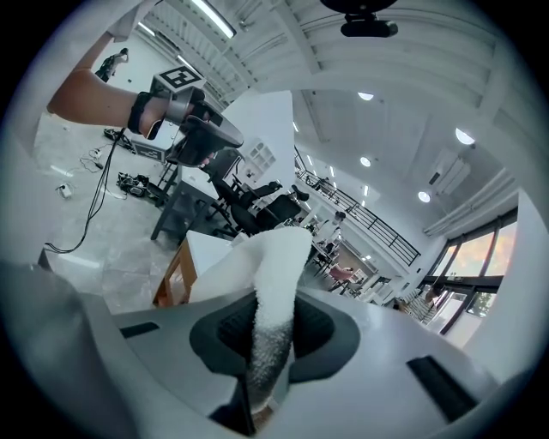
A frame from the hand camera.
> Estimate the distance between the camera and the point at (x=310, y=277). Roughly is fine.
364 centimetres
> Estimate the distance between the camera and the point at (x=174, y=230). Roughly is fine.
128 centimetres
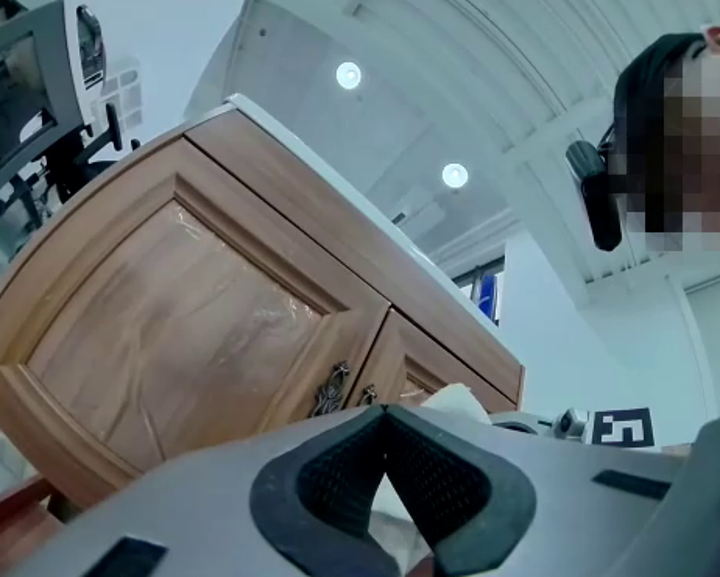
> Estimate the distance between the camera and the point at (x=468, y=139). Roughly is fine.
184 centimetres
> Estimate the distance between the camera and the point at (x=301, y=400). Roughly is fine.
18 centimetres
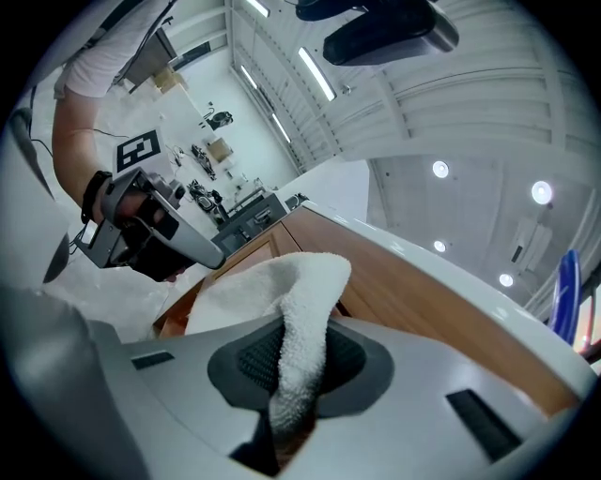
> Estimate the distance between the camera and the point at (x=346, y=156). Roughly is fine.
317 centimetres
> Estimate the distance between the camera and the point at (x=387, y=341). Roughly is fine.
6 centimetres
